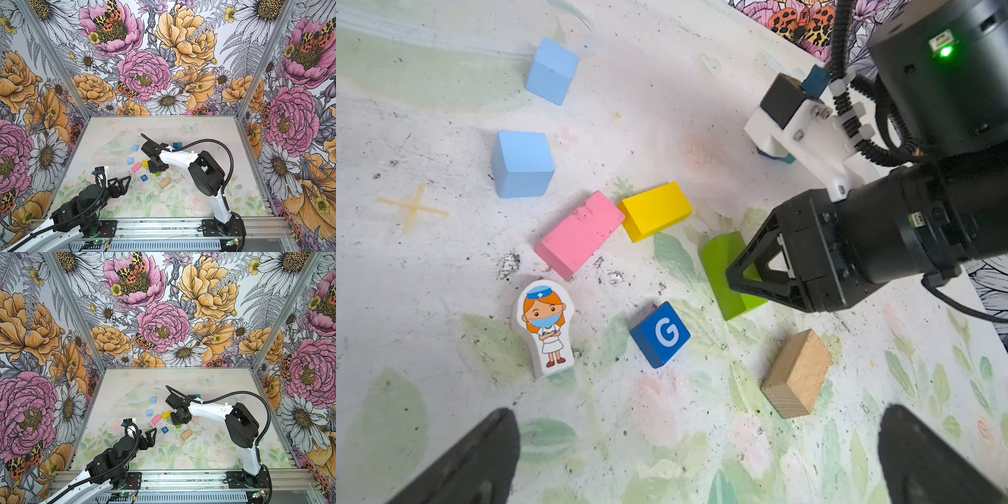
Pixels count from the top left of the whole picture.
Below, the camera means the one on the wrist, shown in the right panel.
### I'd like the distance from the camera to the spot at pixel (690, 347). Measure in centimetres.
About 28.3 cm.

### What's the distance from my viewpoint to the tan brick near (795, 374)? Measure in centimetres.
About 28.5 cm.

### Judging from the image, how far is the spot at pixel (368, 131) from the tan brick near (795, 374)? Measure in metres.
About 0.319 m.

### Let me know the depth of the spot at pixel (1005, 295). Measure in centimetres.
About 63.8 cm.

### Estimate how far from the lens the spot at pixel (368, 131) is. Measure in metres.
About 0.231 m.

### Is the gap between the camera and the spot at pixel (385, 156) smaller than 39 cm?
Yes.

